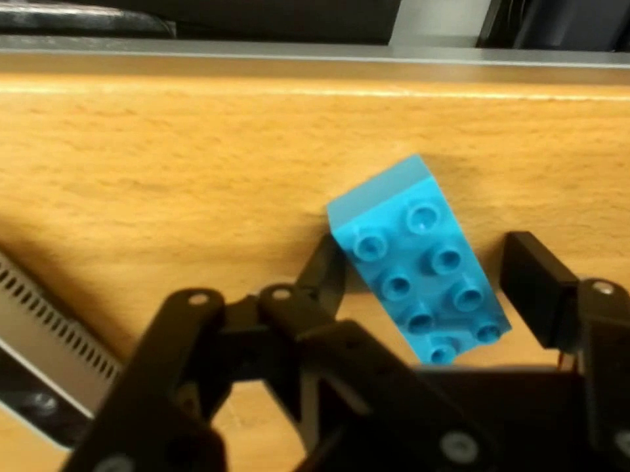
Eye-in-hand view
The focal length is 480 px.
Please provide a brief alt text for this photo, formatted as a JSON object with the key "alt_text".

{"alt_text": "A blue studded toy brick between the dark fingers of a gripper, above a light wood-grained surface."}

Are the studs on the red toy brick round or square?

Round, but the brick is blue.

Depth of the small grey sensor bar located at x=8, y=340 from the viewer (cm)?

15.1 cm

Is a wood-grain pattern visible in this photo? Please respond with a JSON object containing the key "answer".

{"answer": "yes"}

